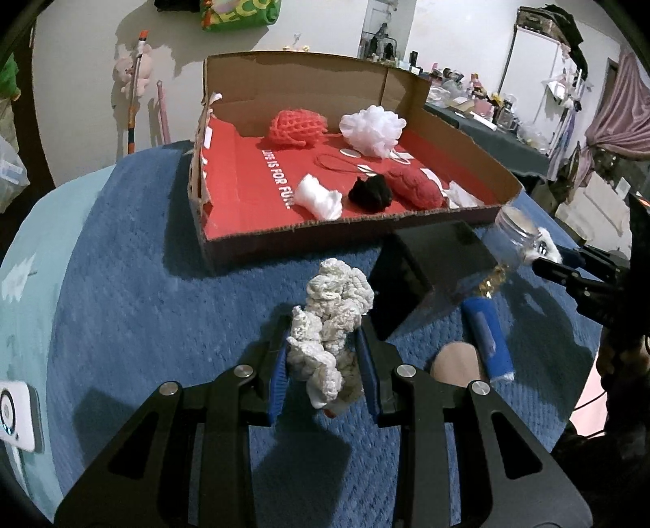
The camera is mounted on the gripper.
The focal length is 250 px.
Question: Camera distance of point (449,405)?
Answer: 62 millimetres

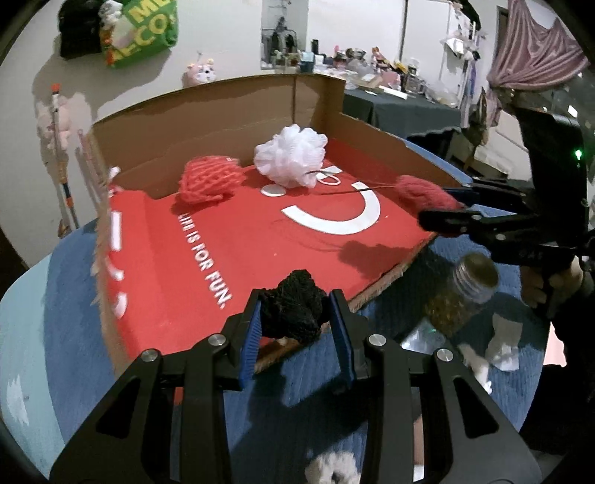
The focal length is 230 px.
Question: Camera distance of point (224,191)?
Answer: 265 millimetres

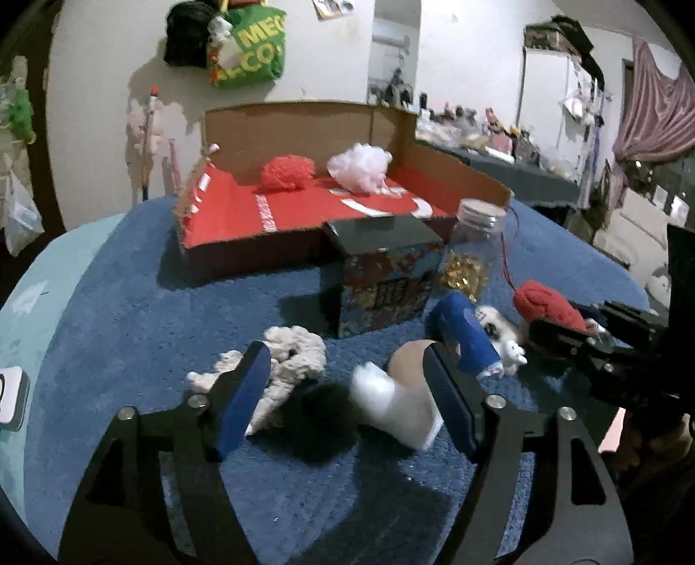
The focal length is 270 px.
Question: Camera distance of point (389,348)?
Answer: 166 millimetres

